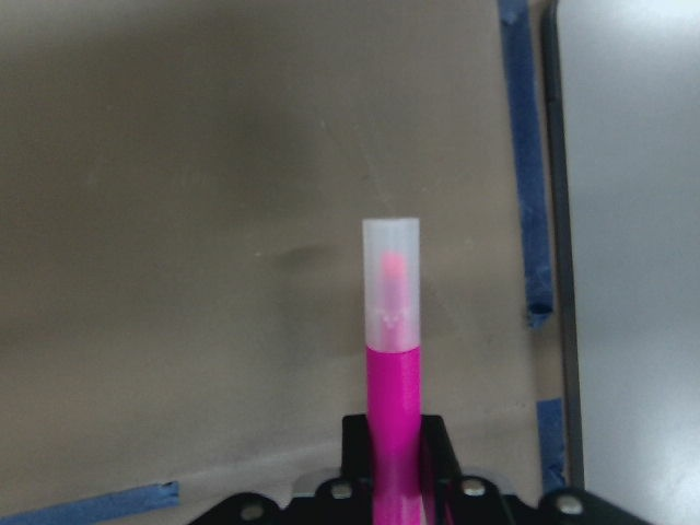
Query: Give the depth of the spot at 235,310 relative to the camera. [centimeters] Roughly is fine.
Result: roughly 16 cm
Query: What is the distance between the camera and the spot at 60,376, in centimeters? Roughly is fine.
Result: roughly 16 cm
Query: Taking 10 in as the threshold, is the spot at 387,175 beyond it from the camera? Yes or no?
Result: no
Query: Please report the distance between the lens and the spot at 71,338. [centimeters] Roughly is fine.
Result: roughly 15 cm
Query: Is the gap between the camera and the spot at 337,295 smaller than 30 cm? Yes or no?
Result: yes
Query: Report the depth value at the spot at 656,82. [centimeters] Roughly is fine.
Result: roughly 15 cm
